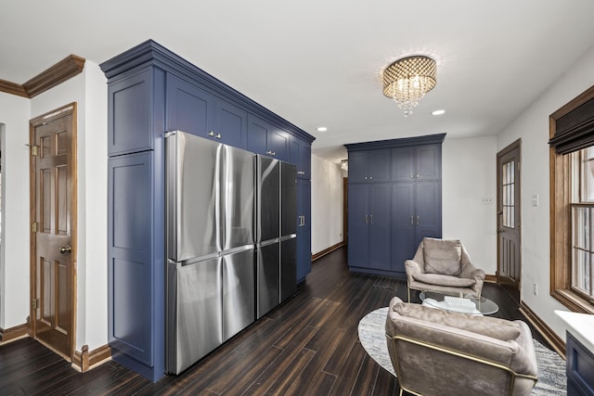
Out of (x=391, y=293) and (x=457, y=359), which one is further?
(x=391, y=293)

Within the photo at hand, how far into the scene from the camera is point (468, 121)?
3.71 meters

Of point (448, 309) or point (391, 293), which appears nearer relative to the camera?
point (448, 309)

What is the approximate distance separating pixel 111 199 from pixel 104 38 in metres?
1.24

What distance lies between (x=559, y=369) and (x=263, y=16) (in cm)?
354

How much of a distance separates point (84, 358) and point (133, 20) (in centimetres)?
257

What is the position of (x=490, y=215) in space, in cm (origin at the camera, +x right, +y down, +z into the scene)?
(349, 32, 457)

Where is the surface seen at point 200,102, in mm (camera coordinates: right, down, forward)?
(-903, -890, 2361)

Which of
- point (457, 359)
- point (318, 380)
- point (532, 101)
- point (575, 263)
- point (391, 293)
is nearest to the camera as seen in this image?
point (457, 359)

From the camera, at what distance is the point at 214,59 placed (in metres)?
2.13

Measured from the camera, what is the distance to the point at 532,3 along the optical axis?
1.50m

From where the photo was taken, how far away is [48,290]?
7.97ft

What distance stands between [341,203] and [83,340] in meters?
6.83

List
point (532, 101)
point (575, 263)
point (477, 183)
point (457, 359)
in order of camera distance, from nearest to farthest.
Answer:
point (457, 359)
point (575, 263)
point (532, 101)
point (477, 183)

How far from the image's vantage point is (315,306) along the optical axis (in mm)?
3410

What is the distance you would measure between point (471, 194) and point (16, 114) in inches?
253

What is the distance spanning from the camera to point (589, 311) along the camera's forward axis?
1.99 meters

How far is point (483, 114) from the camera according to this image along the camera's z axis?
3436 mm

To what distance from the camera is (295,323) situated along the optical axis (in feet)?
9.63

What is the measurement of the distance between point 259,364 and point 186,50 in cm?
266

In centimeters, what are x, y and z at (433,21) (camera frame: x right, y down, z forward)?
(89, -115, 166)

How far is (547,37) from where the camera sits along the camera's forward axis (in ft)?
5.98
